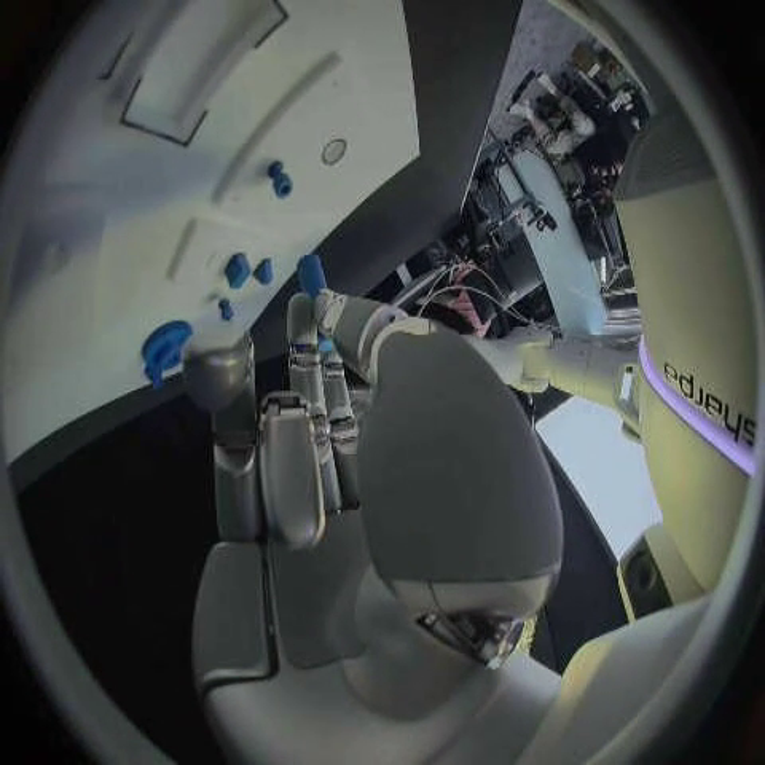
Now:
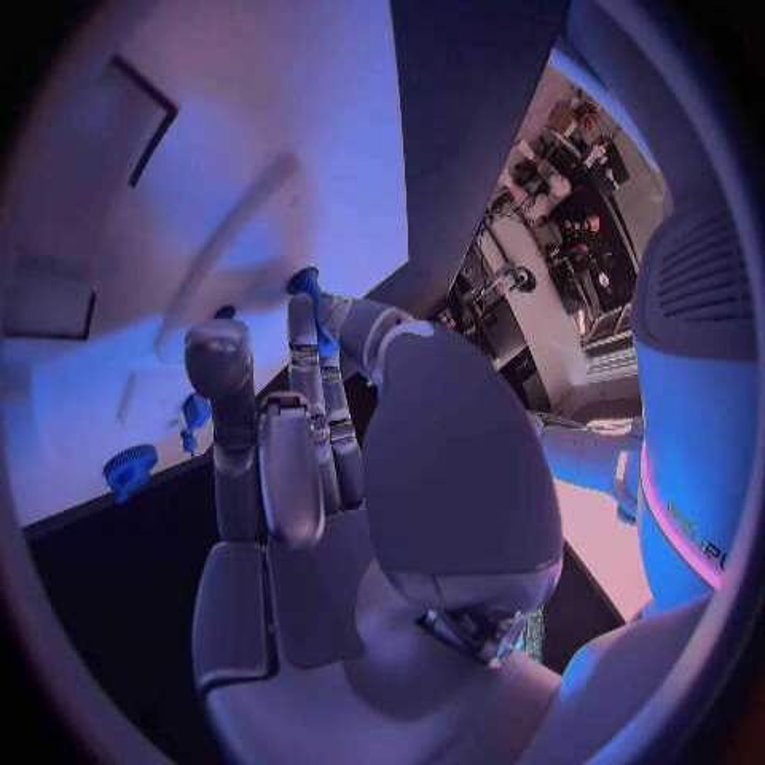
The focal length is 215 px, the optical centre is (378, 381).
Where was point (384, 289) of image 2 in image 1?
[398, 180]
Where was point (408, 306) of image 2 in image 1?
[421, 213]
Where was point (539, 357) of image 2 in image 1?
[556, 299]
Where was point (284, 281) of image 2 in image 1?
[321, 147]
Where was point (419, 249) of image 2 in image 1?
[431, 148]
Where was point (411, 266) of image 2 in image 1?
[422, 163]
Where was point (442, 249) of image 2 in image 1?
[452, 153]
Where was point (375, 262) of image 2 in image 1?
[392, 151]
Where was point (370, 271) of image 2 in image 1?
[388, 160]
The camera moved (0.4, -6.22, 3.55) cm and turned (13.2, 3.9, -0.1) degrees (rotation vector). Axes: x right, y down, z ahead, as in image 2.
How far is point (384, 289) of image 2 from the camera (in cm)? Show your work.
Match in image 1: (398, 180)
Lens distortion: too large to triangulate
Depth ≈ 24.8 cm
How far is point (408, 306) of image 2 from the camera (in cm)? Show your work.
Match in image 1: (421, 213)
Lens distortion: too large to triangulate
Depth ≈ 38.7 cm
